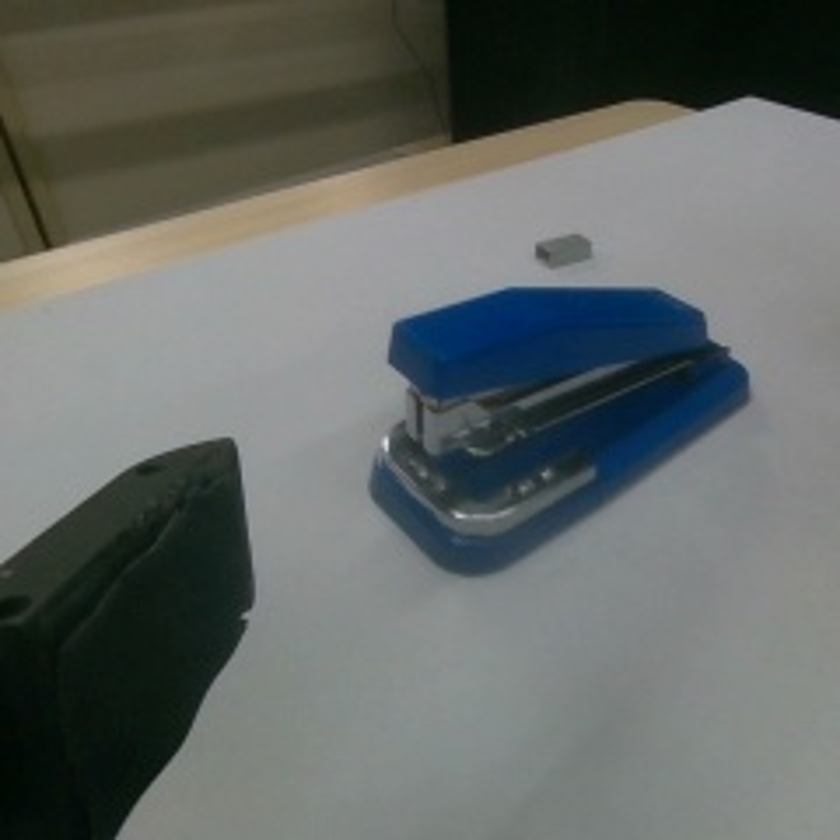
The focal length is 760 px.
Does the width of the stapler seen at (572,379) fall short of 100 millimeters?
Yes
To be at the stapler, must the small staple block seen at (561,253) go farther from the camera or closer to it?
Closer
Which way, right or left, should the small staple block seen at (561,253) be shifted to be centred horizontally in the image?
Left
